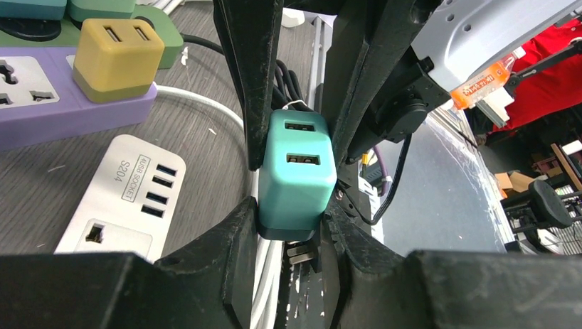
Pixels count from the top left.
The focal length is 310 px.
Seen from the camera, of pixel 284,80 and pixel 413,235 the further one is pixel 413,235.
Comparing pixel 264,204 and pixel 218,44, the more distant object is pixel 218,44.
Between pixel 413,235 and pixel 264,204, the distance is 35.0 cm.
Of the two, pixel 553,130 and pixel 409,217, the farther is pixel 553,130.
The camera depth at pixel 439,237 is 45.1 cm.
The distance from pixel 439,237 to pixel 409,217 is 6.8 cm.
